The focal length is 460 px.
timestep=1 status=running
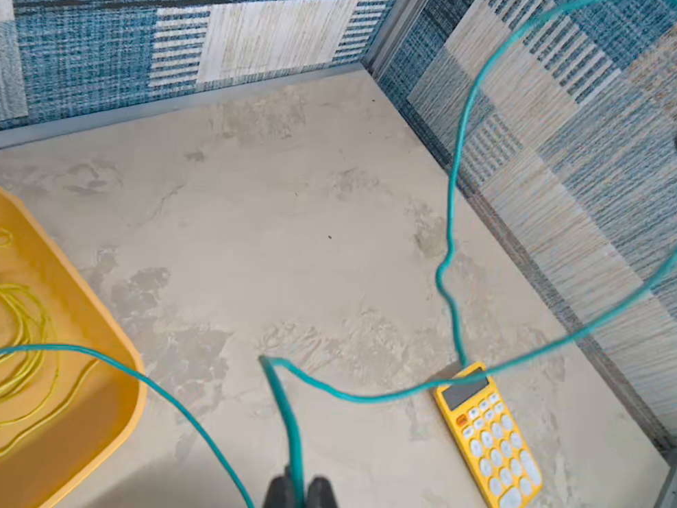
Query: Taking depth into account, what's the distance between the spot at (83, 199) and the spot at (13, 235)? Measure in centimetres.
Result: 8.5
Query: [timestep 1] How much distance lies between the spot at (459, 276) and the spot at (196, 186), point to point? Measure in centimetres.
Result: 37.0
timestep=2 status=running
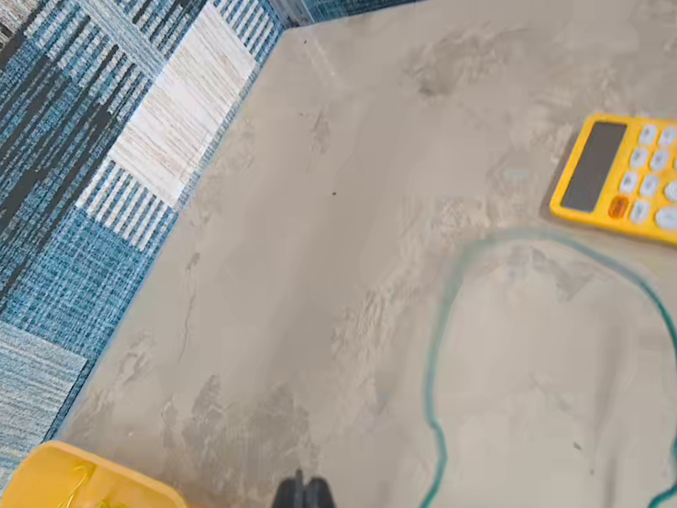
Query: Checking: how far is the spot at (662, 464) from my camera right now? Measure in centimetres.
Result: 26.3
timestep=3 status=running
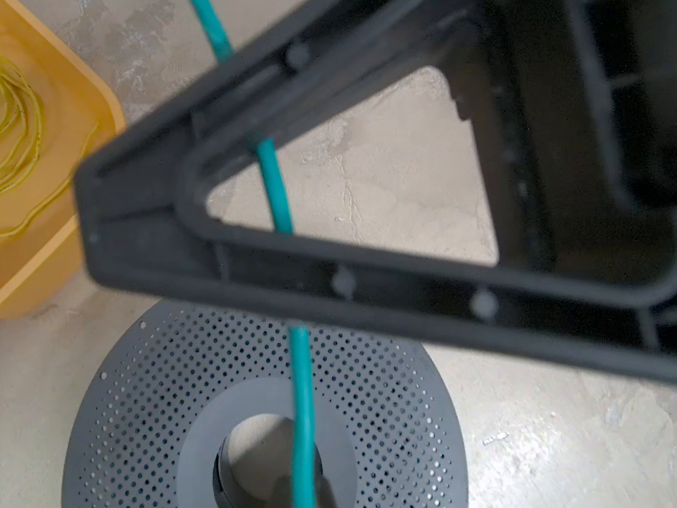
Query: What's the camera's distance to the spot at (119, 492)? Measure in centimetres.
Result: 22.0
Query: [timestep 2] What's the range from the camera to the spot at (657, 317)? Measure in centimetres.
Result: 29.6
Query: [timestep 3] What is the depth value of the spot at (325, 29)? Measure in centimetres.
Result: 5.7
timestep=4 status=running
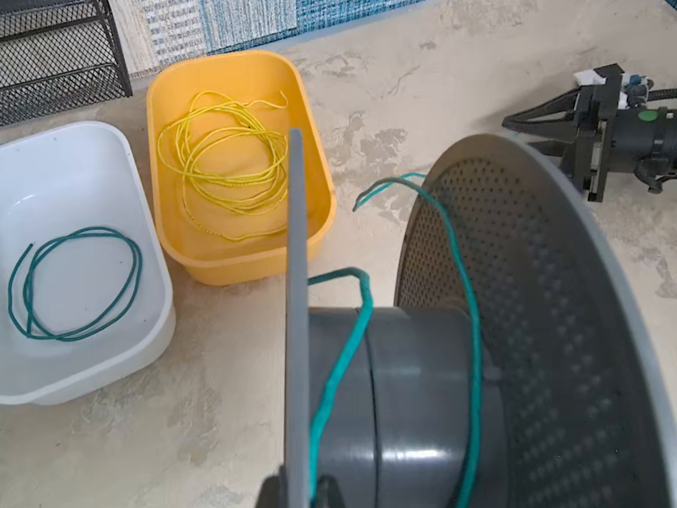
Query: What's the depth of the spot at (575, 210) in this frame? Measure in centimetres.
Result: 10.7
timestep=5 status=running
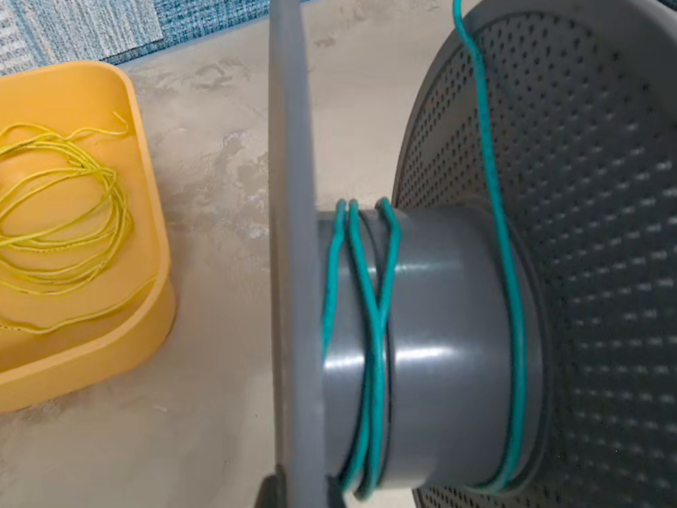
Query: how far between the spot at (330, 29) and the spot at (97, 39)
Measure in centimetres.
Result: 24.8
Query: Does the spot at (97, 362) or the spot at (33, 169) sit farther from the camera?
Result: spot at (33, 169)
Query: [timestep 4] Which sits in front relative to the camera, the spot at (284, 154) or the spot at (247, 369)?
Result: spot at (247, 369)
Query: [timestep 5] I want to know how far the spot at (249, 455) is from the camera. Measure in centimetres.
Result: 27.6
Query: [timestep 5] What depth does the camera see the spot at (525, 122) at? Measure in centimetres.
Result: 10.9
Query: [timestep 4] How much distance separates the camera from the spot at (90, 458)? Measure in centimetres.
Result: 36.8
